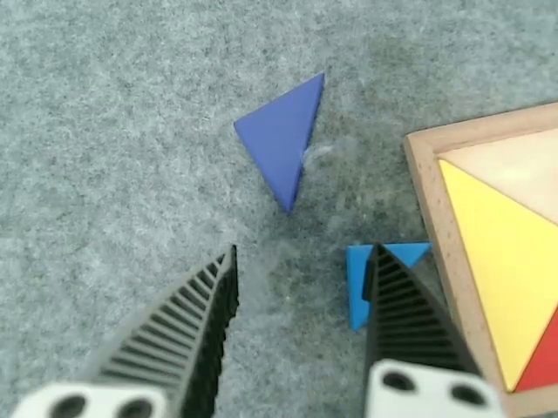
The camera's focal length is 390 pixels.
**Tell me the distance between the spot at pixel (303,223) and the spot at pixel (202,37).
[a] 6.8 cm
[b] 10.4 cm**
b

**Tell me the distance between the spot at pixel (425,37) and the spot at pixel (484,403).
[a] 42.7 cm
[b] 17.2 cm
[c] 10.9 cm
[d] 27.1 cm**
b

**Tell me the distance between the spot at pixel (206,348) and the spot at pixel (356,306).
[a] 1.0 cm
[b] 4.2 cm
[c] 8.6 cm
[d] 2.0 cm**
c

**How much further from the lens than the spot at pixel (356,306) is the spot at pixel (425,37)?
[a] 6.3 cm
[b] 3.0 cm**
b

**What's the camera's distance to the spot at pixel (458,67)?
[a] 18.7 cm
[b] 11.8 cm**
a

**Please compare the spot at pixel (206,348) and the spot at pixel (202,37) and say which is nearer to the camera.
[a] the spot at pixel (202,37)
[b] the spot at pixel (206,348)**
b

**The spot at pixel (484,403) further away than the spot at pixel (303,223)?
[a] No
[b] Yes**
a

